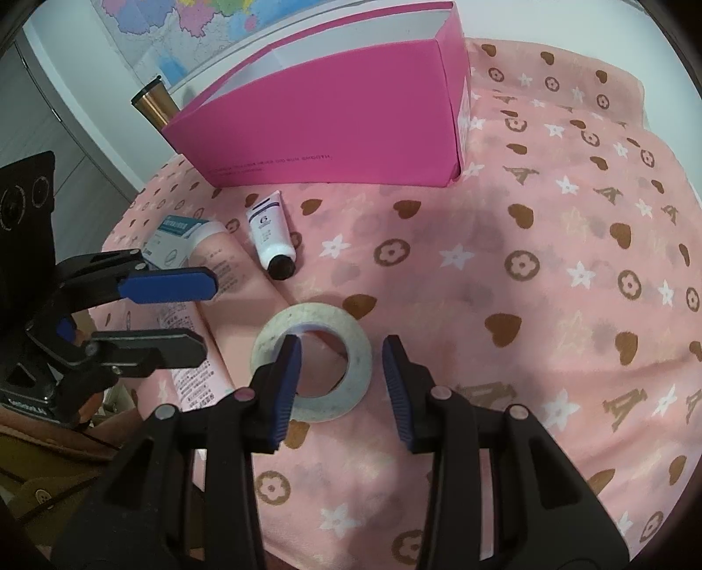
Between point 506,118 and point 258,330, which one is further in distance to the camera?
point 506,118

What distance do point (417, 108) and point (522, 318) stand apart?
125 mm

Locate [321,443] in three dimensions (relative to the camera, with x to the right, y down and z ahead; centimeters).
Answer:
(-0.9, 8.1, 11.3)

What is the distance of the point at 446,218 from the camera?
0.158 metres

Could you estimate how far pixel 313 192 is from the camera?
22.0 centimetres

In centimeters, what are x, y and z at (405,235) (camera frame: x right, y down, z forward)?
(4.0, -2.5, 16.3)

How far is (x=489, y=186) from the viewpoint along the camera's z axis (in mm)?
156

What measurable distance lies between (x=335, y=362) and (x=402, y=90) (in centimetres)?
14.8

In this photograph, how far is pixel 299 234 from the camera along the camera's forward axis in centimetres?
19.8

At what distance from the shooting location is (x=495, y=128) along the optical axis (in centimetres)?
18.5

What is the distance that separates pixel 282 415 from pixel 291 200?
0.187m

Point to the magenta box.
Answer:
(334, 123)

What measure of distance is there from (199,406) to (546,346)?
18.9 cm

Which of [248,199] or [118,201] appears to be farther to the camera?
[118,201]

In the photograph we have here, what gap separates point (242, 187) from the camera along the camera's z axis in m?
0.273

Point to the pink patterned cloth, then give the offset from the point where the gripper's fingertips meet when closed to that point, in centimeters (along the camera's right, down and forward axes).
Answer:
(549, 246), offset (12.0, -5.4, -0.8)

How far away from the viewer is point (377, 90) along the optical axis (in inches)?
4.88

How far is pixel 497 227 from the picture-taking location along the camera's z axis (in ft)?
0.461

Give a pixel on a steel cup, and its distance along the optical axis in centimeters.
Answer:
(154,103), 38.1 centimeters

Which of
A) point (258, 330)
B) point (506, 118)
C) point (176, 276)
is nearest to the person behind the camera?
point (176, 276)
